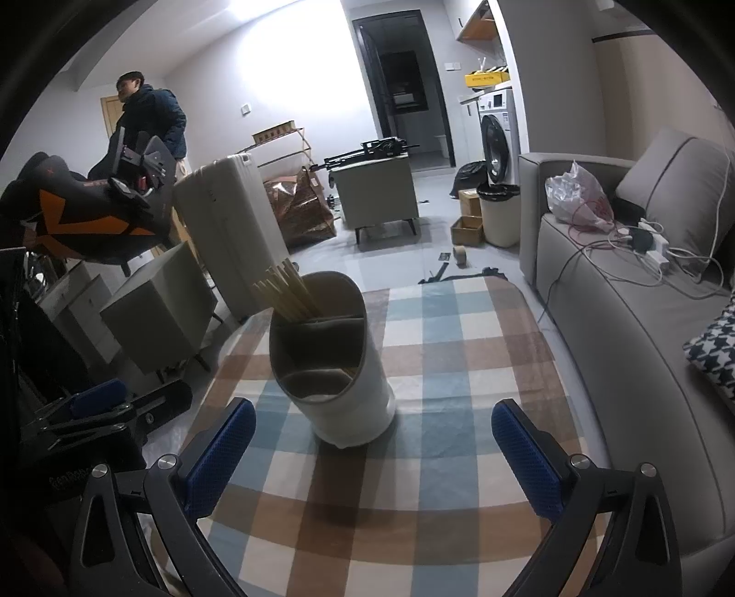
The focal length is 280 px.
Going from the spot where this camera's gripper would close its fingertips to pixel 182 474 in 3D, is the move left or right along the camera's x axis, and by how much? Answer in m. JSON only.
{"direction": "left", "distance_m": 0.059}

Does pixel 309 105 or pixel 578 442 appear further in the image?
pixel 309 105

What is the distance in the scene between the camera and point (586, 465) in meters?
0.06

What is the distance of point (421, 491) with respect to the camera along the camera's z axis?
0.851 ft

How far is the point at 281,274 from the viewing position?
29.2 centimetres

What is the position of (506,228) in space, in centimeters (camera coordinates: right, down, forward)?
(63.7, -43.9, 122.1)

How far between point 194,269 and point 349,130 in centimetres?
191.5

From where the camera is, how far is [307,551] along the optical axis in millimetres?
220

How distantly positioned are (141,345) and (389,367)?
104.6 cm

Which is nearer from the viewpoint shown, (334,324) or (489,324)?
(334,324)

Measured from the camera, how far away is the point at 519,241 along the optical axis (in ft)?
4.23

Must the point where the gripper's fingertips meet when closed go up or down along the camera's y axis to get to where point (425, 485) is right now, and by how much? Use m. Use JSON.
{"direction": "down", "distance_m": 0.143}

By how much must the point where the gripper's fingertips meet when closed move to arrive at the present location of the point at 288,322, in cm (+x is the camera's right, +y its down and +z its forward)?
(-9.6, -3.2, 17.4)

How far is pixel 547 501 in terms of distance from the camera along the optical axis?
0.199 ft

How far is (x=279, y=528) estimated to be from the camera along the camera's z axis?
9.66 inches

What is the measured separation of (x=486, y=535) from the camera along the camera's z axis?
20.2 centimetres

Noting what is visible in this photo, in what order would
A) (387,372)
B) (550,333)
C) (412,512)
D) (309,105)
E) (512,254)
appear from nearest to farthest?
(412,512) < (387,372) < (550,333) < (512,254) < (309,105)

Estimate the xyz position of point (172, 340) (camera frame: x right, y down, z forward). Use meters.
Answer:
(-0.779, 0.085, 0.885)

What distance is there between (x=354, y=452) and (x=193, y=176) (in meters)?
1.05

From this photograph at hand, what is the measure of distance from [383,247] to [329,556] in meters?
1.51

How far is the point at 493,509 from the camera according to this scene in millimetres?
221

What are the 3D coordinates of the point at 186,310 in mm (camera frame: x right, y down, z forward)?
(-748, -33, 944)

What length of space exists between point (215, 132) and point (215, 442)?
3.23 m

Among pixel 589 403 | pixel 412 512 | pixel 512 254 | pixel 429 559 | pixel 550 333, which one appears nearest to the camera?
pixel 429 559

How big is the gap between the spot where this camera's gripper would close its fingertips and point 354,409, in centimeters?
15.7

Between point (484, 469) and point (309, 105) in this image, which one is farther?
point (309, 105)

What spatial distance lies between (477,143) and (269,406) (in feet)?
9.59
